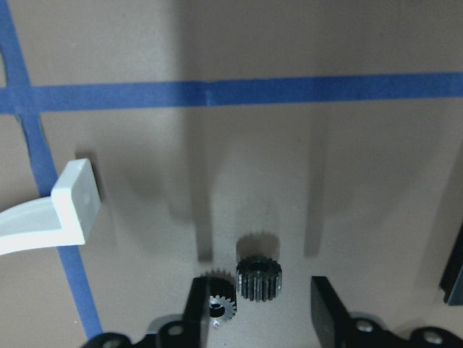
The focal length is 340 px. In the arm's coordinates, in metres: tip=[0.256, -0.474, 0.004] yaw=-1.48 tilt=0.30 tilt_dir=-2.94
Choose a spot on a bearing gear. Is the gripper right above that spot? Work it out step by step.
Bearing gear: at (259, 279)
Going straight down, the gripper lands at: (259, 295)
Offset right in the image ≈ -0.001 m
Offset up in the image ≈ 0.012 m
Image right, in the arm's axes = (cos(yaw), sin(yaw)) = (cos(-1.48), sin(-1.48)) = (0.091, -0.996)
Image up, in the arm's axes = (-sin(yaw), cos(yaw)) = (0.996, 0.091)
Move = offset right · image right + offset up · image up = -0.001 · (0.091, -0.996) + 0.012 · (0.996, 0.091) = (0.012, 0.002) m
Target = tip + move = (0.256, -0.474) + (0.012, 0.002) = (0.268, -0.472) m
Distance to move = √(0.012² + 0.002²) = 0.012 m
Lined up (within 0.02 m)? 0.012 < 0.02, so yes
